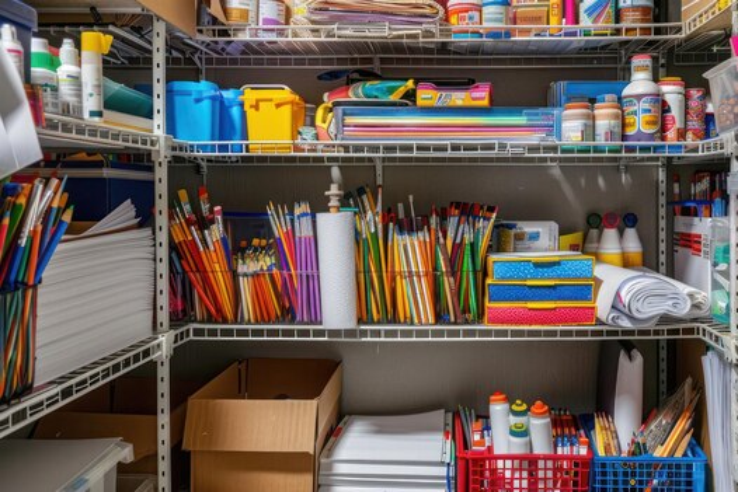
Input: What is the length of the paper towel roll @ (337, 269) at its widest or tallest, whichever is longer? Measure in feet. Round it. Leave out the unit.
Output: 1
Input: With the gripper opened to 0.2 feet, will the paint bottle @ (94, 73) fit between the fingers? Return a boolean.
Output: True
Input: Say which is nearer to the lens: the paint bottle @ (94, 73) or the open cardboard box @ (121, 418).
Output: paint bottle
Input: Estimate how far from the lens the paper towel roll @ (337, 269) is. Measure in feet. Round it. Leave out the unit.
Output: 7
